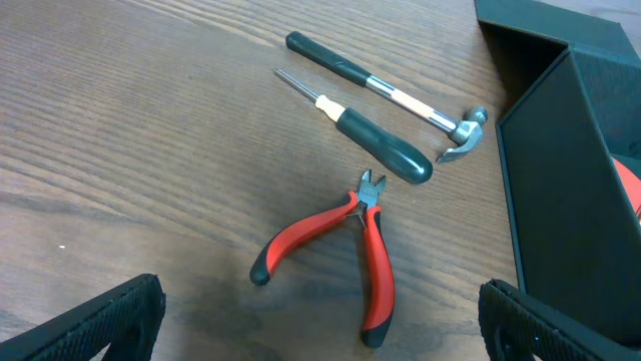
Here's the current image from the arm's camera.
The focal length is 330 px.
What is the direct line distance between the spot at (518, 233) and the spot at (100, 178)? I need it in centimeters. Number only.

27.4

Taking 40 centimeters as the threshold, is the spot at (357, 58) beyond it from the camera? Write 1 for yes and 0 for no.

0

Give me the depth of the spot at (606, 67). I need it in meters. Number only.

0.217

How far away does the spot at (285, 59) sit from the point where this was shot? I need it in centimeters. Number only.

27.8

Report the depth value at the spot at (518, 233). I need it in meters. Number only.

0.222

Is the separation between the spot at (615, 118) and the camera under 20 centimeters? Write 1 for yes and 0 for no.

0

